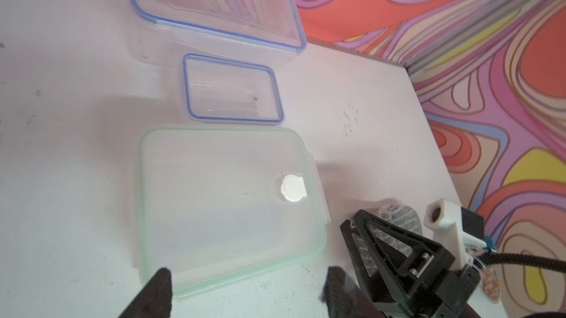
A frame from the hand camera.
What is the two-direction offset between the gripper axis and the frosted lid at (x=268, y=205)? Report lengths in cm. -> right by 2.0 and down by 8.6
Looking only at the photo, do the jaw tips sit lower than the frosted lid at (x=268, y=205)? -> yes
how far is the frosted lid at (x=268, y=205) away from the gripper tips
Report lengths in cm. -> 16.9
